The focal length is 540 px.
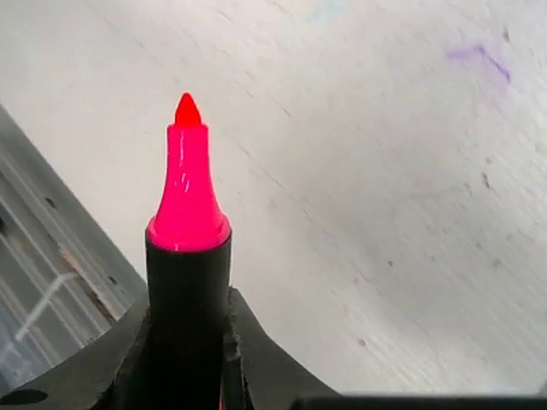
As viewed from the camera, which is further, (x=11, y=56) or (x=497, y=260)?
(x=11, y=56)

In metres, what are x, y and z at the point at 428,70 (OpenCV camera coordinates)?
(0.067, -0.058, 0.246)

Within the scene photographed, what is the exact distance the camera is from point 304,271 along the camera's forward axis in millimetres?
267

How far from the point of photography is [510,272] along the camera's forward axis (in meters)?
0.229

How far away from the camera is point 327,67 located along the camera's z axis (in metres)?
0.265

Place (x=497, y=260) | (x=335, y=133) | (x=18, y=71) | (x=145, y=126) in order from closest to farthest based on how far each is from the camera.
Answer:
(x=497, y=260) → (x=335, y=133) → (x=145, y=126) → (x=18, y=71)

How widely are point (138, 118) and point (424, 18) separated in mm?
161

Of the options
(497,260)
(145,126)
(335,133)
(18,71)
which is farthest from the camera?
(18,71)

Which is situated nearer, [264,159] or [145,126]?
[264,159]

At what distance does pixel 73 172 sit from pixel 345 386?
21.0 cm

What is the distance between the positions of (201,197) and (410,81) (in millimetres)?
174

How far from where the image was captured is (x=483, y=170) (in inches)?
9.27

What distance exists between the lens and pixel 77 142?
333 mm

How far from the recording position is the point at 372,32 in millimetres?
256

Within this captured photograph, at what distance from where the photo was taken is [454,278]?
0.781 feet

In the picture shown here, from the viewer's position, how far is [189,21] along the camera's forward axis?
0.299 meters

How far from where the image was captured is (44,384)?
78 mm

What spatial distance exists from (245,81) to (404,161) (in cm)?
9.2

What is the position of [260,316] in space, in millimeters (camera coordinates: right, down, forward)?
(-7, 58, 276)

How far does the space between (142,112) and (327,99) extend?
112 millimetres

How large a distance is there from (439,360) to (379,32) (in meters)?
0.150

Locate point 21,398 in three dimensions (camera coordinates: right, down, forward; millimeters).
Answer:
(-36, 27, 71)

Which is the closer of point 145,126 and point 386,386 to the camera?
point 386,386
